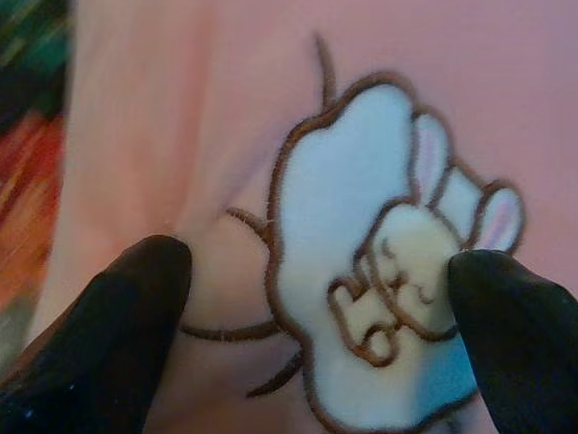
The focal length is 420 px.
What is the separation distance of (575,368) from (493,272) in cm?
2.5

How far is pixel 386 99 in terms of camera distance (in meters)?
0.10

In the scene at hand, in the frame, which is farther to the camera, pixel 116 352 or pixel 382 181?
pixel 382 181

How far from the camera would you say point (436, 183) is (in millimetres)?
107

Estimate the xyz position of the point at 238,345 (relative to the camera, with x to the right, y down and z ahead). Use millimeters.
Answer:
(-11, 27, 91)

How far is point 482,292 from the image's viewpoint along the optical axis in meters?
0.08

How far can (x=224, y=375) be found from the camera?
90 mm

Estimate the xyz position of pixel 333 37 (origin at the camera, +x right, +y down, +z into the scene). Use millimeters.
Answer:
(10, -42, 99)

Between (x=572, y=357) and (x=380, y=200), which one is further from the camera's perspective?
(x=380, y=200)

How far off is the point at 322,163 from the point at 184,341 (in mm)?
49

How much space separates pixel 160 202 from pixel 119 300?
0.04 meters

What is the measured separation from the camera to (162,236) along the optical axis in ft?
0.30

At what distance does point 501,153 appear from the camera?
0.375 feet

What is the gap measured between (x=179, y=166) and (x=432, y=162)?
62 millimetres

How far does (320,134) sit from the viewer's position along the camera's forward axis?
9.7 centimetres

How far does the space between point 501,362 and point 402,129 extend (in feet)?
0.18

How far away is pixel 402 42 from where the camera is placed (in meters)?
0.10

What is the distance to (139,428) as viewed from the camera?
75 mm

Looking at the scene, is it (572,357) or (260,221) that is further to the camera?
(260,221)

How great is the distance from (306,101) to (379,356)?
6.0 centimetres

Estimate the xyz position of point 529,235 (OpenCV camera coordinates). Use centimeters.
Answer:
(6.5, 0.5, 11.6)
